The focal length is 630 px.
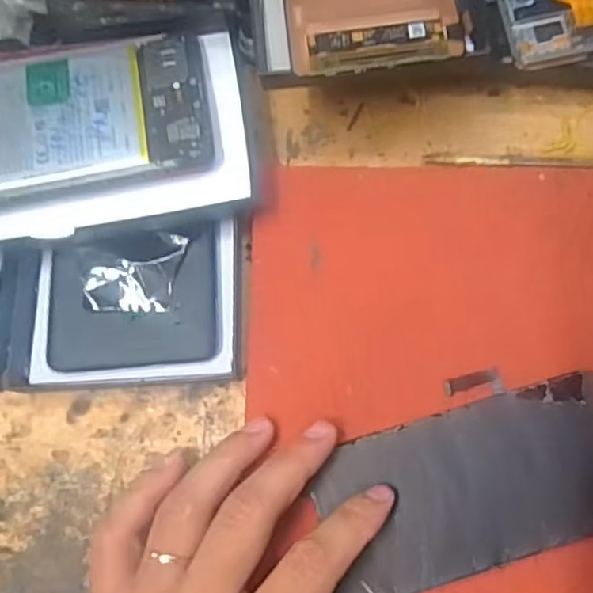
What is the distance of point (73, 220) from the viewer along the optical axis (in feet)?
0.972

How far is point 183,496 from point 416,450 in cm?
9.7

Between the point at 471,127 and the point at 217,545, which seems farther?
the point at 471,127

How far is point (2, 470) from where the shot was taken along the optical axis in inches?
11.92

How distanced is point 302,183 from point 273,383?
0.100m

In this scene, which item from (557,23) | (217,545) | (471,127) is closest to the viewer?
(217,545)

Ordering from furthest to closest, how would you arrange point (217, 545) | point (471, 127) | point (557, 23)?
point (471, 127)
point (557, 23)
point (217, 545)

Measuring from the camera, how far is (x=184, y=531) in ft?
0.811

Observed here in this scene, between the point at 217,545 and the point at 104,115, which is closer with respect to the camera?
the point at 217,545

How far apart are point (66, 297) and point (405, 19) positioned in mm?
196

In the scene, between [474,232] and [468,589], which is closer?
[468,589]

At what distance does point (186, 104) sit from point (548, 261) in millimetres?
187

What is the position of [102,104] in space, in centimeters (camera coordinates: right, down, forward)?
(-8.8, -9.0, 30.9)

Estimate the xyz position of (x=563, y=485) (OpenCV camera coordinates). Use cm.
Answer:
(11.6, 8.2, 26.2)

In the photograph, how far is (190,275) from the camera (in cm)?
30.8

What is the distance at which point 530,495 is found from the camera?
264 mm

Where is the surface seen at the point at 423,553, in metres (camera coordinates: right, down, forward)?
(0.054, 0.108, 0.263)

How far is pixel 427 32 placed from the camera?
0.845 feet

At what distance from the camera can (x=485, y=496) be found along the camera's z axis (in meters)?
0.266

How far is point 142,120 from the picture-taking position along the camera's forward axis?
1.000 ft

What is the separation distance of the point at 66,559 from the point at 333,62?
0.239 meters

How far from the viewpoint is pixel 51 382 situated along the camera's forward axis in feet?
0.999

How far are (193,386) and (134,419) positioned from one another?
29 millimetres
